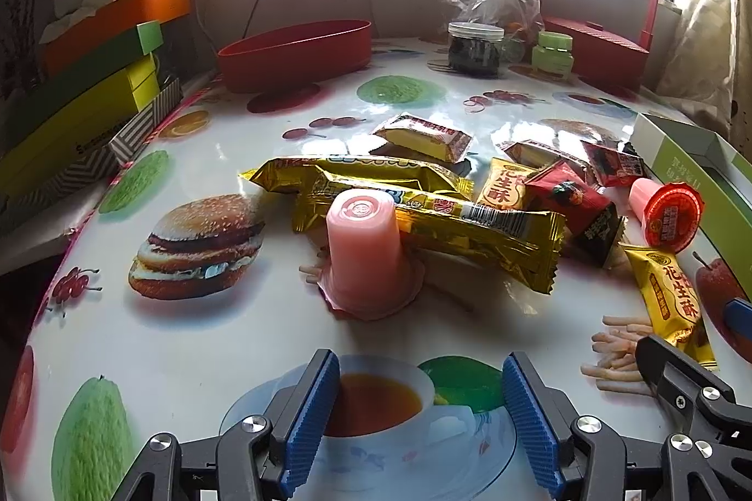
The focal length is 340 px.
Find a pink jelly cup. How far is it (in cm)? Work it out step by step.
Position in the image: (370, 277)
Endpoints: (367, 319), (381, 191)
Size in the image = sqrt((381 - 367)^2 + (319 - 191)^2) = 129 px
True size: about 5.3 cm
Distance from the camera = focal length * true size / size in the image = 340 * 5.3 / 129 = 14.0 cm
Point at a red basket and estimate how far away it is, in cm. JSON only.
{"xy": [604, 57], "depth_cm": 37.9}
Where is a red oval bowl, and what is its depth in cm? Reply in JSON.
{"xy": [291, 57], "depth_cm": 29.7}
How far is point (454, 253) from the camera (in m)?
0.146
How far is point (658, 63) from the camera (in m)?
0.558
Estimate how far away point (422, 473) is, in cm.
10.0
